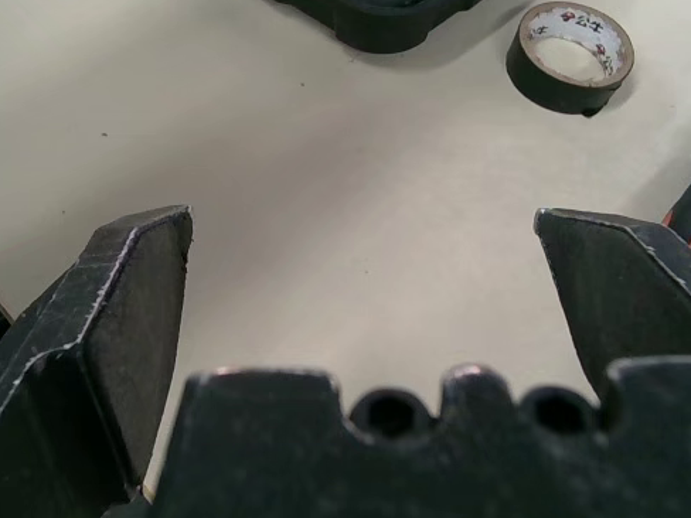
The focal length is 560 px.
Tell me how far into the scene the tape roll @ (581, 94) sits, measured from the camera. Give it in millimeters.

229 mm or so.

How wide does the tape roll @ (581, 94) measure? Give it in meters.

Looks like 0.048 m.

